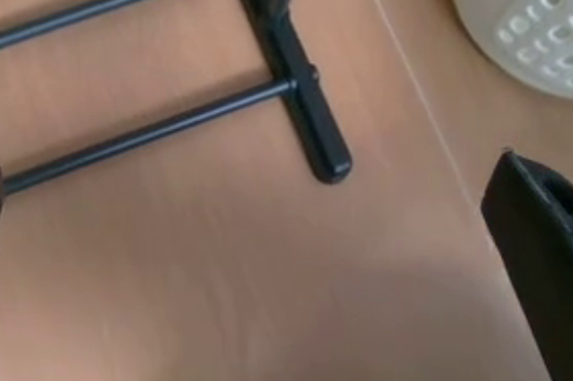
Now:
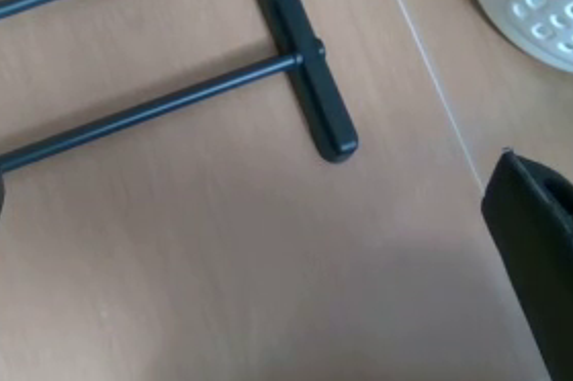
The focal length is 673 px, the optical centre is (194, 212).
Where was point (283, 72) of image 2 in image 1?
[278, 97]
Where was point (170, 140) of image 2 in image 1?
[170, 163]
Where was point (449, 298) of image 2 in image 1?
[444, 315]
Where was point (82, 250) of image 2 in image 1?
[84, 271]
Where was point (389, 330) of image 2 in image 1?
[386, 348]
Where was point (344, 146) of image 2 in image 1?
[338, 167]
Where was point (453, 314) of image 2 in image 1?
[448, 331]
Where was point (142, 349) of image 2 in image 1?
[142, 367]
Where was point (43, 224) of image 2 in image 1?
[46, 245]
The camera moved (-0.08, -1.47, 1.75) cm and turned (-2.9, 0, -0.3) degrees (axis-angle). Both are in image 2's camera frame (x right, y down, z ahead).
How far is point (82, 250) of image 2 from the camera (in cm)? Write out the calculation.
Match in image 1: (84, 271)
Lens distortion: small
Without the rotation = (84, 271) rotated by (2.9, 0, 0.3) degrees = (84, 236)
Shift in y = 236 - 250 = -14 px
Pixels from centre = 236 - 212 = 24 px
Depth = (focal length * move down - pixels from centre * move ahead) / shift = (673 * (-1.47) - 24 * 1.75) / (-14) = (-989.31 - 42) / (-14) = -1031.31 / (-14) = 73.7 cm
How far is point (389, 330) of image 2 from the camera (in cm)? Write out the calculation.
Match in image 1: (386, 348)
Lens distortion: small
Without the rotation = (386, 348) rotated by (2.9, 0, 0.3) degrees = (384, 314)
Shift in y = 314 - 330 = -16 px
Pixels from centre = 314 - 212 = 102 px
Depth = (focal length * move down - pixels from centre * move ahead) / shift = (673 * (-1.47) - 102 * 1.75) / (-16) = (-989.31 - 178.5) / (-16) = -1167.81 / (-16) = 73.0 cm
